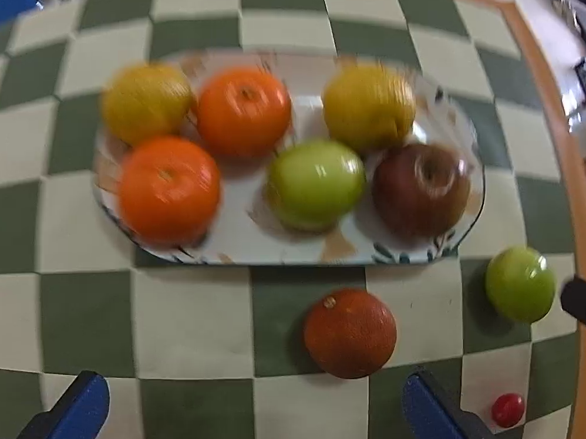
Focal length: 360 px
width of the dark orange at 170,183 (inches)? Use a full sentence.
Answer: From the image, the width of the dark orange at 170,183 is estimated at 2.2in.
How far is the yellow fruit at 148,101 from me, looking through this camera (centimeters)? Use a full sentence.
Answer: Seen from the camera, the yellow fruit at 148,101 lies at a depth of 18.4cm.
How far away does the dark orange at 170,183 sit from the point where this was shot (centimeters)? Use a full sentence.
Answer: Along the camera's viewing axis, the dark orange at 170,183 is 18.2cm out.
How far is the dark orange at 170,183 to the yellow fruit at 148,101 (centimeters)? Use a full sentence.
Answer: A straight line from the dark orange at 170,183 to the yellow fruit at 148,101 would be 5.3cm long.
